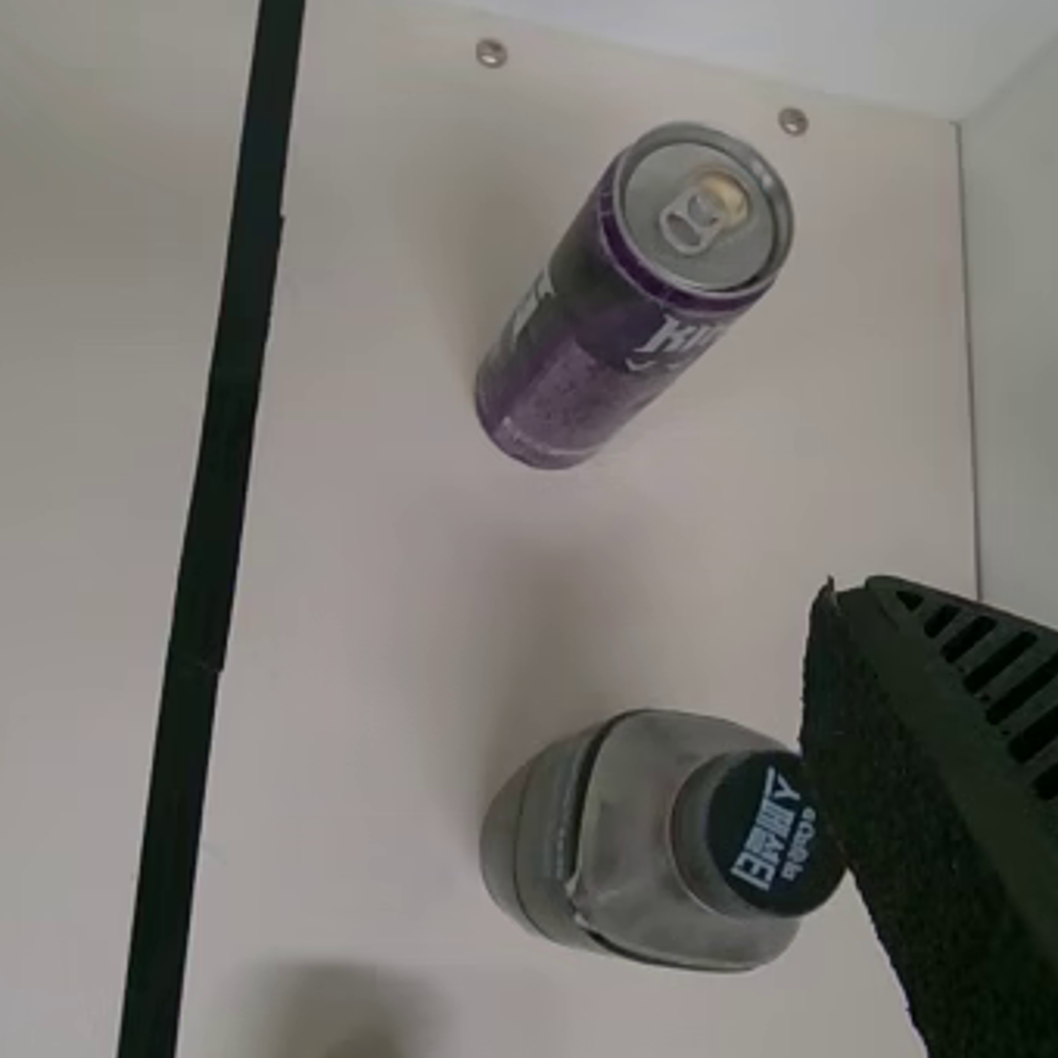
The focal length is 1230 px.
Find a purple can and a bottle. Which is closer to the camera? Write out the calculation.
Purple can: pixel (679, 238), depth: about 33.7 cm
Bottle: pixel (658, 838), depth: about 30.5 cm
Depths: 30.5 < 33.7
Answer: bottle
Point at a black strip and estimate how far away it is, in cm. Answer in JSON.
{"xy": [210, 558], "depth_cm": 43.3}
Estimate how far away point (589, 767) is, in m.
0.33
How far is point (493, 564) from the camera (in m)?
0.46
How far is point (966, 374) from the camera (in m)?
0.53
